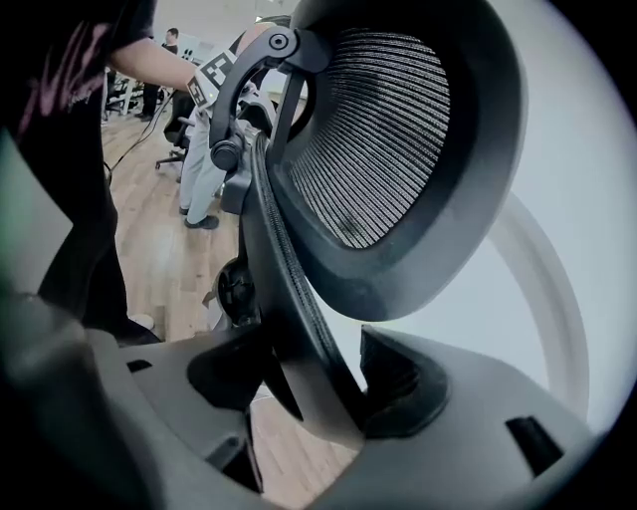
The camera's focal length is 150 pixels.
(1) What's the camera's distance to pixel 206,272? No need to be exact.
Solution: 94 centimeters
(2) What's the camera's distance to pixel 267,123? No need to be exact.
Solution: 24 centimeters
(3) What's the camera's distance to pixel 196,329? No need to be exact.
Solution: 71 centimeters
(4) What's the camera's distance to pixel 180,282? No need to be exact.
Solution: 78 centimeters
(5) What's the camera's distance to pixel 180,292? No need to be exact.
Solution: 76 centimeters
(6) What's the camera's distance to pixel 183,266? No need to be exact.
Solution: 85 centimeters
